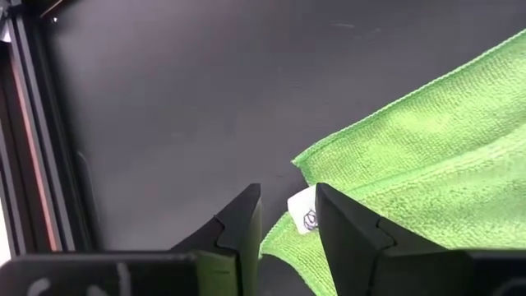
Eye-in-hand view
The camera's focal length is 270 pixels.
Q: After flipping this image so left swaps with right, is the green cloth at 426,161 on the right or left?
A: left
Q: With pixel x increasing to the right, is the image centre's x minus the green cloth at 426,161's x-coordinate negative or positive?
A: negative
